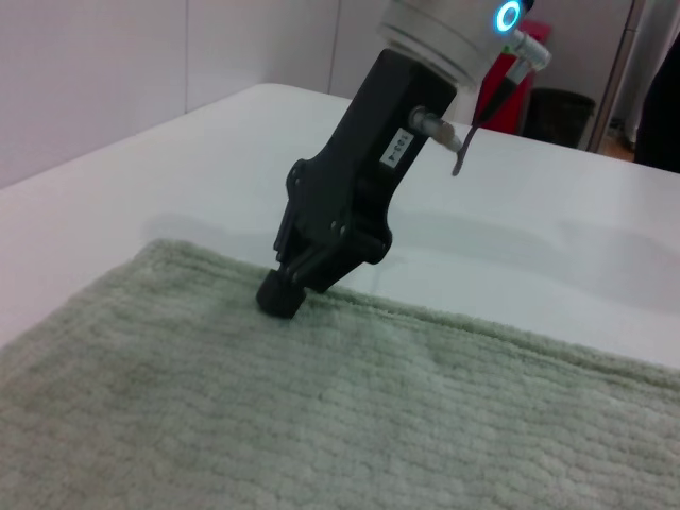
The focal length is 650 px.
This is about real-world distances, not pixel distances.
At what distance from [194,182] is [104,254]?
0.12m

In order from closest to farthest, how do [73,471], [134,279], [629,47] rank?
[73,471] < [134,279] < [629,47]

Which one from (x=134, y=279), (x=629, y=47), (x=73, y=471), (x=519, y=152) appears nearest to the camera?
(x=73, y=471)

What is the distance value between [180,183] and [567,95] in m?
2.41

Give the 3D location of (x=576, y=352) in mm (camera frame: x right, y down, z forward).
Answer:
(123, 48, 330)

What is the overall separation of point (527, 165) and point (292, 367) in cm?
39.7

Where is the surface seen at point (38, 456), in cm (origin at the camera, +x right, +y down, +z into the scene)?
(-10.8, 7.3, 24.1)

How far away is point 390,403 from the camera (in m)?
0.29

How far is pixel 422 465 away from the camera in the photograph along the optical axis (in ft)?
0.84

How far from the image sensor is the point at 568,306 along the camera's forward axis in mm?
388

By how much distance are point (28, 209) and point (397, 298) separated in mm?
239

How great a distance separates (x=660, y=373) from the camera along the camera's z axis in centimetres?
32.2

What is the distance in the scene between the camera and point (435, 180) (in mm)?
551

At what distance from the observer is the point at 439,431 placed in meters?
0.28

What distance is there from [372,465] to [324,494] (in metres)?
0.02

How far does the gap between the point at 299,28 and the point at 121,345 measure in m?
0.59

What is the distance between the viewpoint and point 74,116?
0.48 meters

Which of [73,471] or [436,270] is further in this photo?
[436,270]

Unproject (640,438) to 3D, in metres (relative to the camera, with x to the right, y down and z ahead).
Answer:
(0.134, 0.079, 0.285)

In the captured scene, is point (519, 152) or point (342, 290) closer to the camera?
point (342, 290)

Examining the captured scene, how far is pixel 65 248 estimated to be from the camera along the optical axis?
376mm

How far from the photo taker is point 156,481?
237mm
